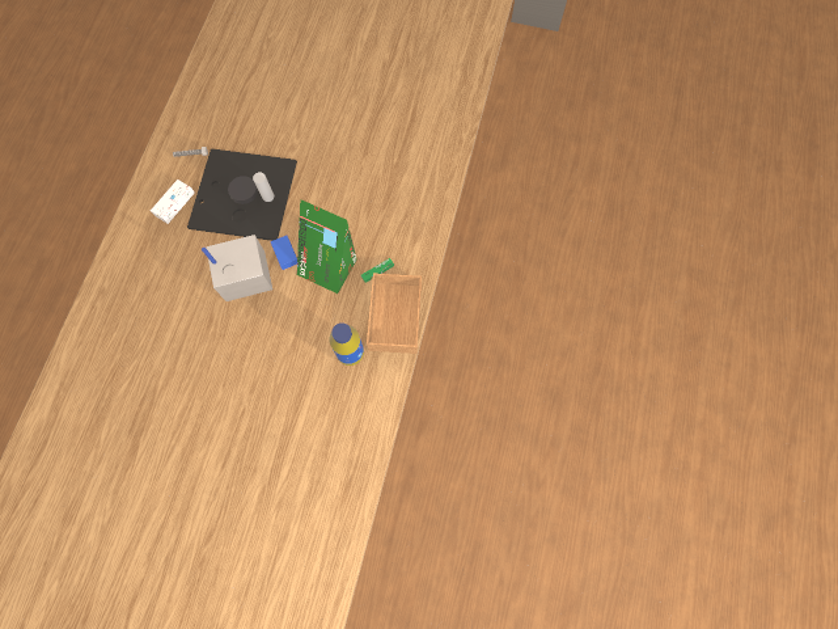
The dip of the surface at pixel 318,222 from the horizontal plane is 65 degrees.
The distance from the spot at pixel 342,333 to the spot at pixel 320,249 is 17.5 cm.
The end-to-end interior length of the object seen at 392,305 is 12.3 cm.
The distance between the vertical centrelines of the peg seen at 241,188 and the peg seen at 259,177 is 4.8 cm.
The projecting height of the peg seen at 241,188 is 1.3 cm.
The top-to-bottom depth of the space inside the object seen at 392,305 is 4.2 cm.
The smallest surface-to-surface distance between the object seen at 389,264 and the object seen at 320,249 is 2.3 cm.
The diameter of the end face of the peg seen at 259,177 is 2.2 cm.
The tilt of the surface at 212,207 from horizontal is 0 degrees.
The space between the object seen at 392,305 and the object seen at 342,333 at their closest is 0.8 cm.
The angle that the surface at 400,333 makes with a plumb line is 90 degrees.
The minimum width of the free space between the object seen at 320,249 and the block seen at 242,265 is 4.7 cm.
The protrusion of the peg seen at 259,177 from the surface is 6.7 cm.
